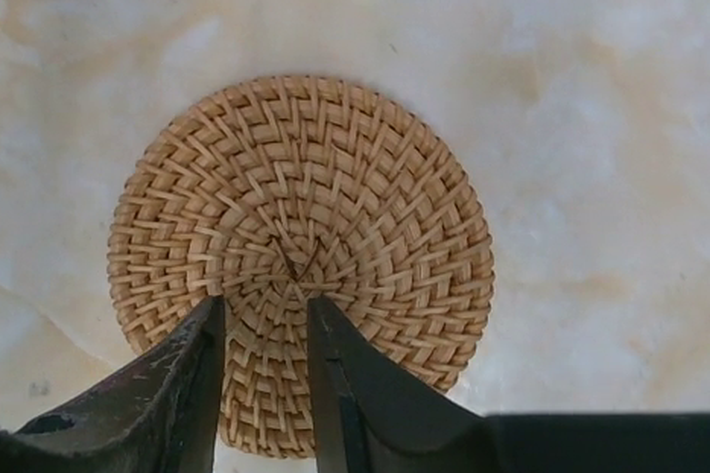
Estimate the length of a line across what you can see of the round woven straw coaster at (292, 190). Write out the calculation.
Real span: about 9.6 cm
Edge pixels: (127, 338), (466, 176)
Span in pixels = sqrt((466 - 127)^2 + (338 - 176)^2) = 376 px
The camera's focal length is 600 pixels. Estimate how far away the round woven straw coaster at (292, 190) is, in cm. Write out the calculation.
Distance from the camera = focal length * real span / span in pixels = 600 * 9.6 / 376 = 15.3 cm
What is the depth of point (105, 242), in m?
0.16
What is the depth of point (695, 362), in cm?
15.5
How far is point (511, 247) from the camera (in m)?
0.15
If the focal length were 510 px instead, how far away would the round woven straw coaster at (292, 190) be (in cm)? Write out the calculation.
Distance from the camera = focal length * real span / span in pixels = 510 * 9.6 / 376 = 13.0 cm
